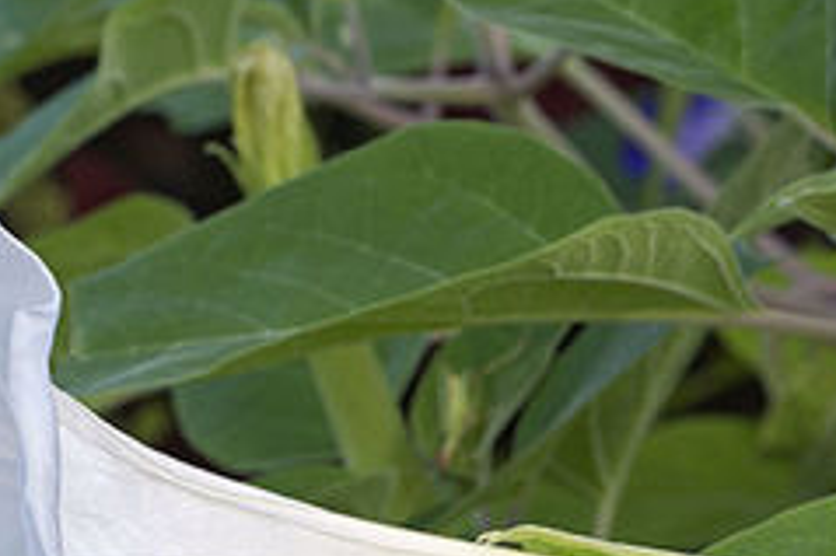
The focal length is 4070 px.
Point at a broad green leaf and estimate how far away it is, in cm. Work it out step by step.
Pixel: (393, 264)
Opposite edges: (71, 312), (708, 222)
Apparent size = √((708 − 71)² + (312 − 222)²) = 643 px
Real size ≈ 7.9 cm
Distance from the camera = focal length × real size / apparent size = 4070 × 7.9 / 643 = 50.0 cm
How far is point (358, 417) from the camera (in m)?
0.551
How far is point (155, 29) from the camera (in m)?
0.544
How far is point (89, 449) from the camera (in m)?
0.416
